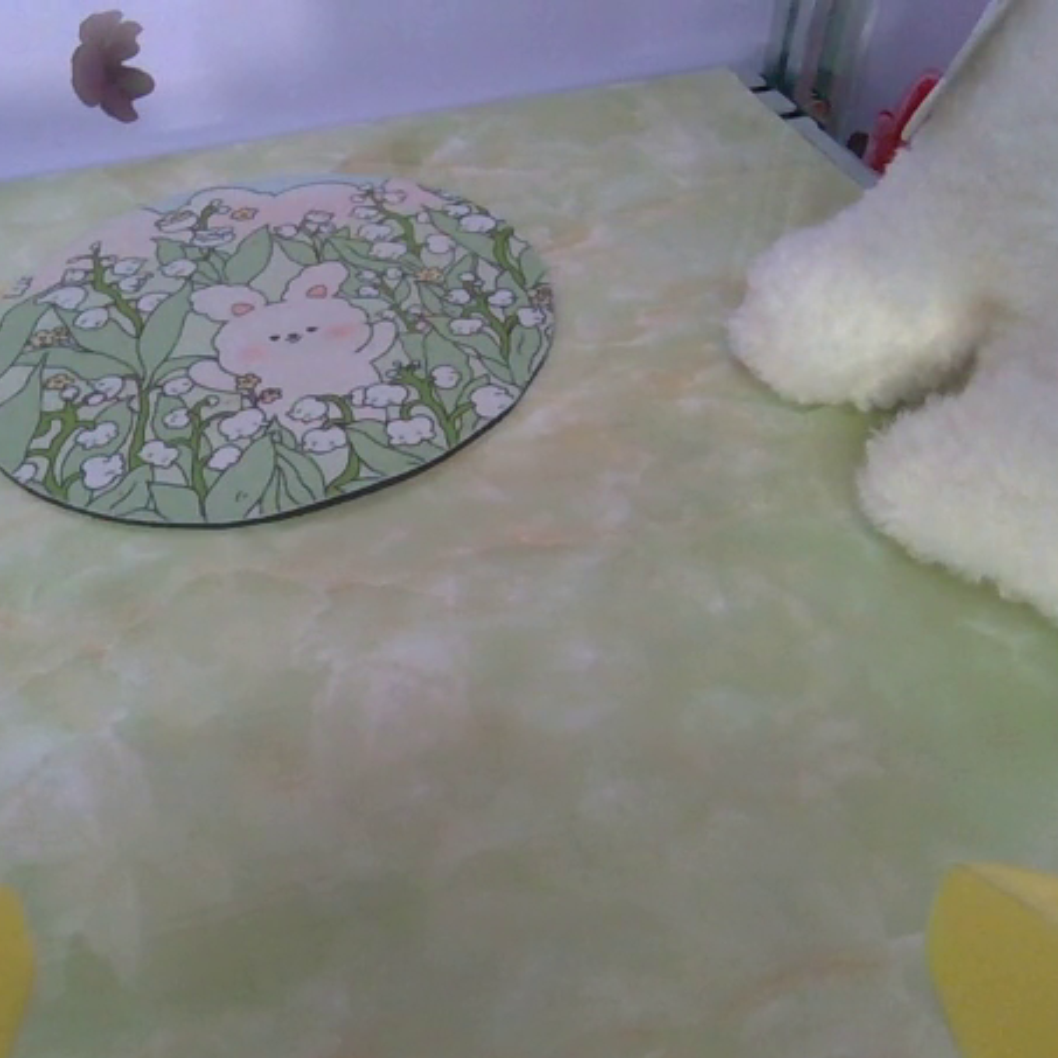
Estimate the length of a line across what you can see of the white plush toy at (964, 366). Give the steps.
Actual size ~ 10.6 cm
Edge pixels: (964, 47), (964, 573)
Apparent size = 573 - 47 = 526 px
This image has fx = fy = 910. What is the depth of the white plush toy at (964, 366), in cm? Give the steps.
Depth = focal length * actual size / apparent size = 910 * 10.6 / 526 = 18.3 cm
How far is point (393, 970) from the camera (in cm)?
15.8
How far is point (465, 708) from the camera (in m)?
0.192
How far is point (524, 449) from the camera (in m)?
0.244
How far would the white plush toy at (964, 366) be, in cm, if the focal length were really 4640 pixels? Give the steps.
Depth = focal length * actual size / apparent size = 4640 * 10.6 / 526 = 93.5 cm
